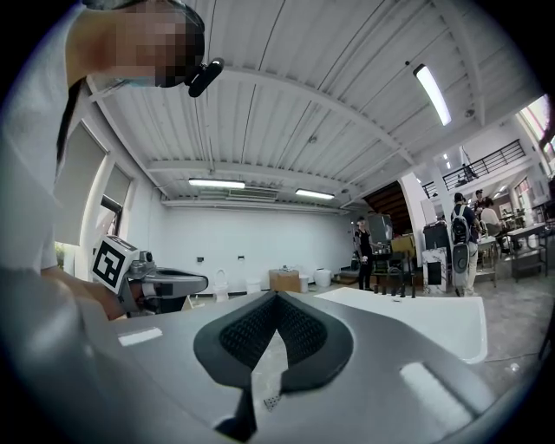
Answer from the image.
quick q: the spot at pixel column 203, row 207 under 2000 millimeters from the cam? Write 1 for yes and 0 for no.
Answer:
0
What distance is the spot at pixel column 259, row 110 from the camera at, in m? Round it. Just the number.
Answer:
1.44
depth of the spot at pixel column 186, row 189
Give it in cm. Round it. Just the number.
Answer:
317
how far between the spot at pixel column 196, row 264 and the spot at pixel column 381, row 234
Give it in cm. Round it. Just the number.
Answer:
529
